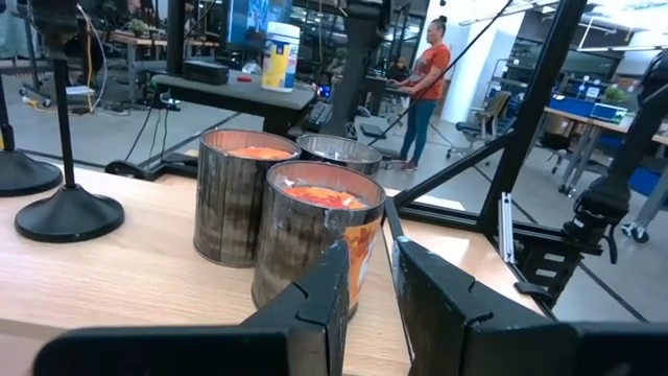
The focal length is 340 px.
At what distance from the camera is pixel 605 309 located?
223.0 cm

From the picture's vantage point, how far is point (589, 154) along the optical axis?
4350 mm

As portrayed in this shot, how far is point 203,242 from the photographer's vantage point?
0.831 ft

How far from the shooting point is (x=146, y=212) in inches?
11.68

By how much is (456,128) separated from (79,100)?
4.851 m

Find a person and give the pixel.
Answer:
(428, 85)

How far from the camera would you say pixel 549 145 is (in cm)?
504.0

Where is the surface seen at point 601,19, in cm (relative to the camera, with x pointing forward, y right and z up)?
(447.7, 355.2, 230.8)

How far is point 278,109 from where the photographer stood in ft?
3.371

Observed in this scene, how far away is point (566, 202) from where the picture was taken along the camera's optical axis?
3.673 m

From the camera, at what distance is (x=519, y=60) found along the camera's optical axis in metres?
4.668

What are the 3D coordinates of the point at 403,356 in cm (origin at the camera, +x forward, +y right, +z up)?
(20.6, 4.1, -10.1)

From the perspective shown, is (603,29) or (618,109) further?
(603,29)

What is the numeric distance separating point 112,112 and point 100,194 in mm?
4517

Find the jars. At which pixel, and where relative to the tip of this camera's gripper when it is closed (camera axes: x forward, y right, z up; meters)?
[312, 245], offset (0.074, -0.023, -0.010)

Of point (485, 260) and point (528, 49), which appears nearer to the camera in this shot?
point (485, 260)

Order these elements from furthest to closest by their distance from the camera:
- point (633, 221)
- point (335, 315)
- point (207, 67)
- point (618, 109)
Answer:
point (618, 109) → point (633, 221) → point (207, 67) → point (335, 315)

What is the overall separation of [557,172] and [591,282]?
2821 mm

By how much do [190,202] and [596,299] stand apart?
2.897 metres
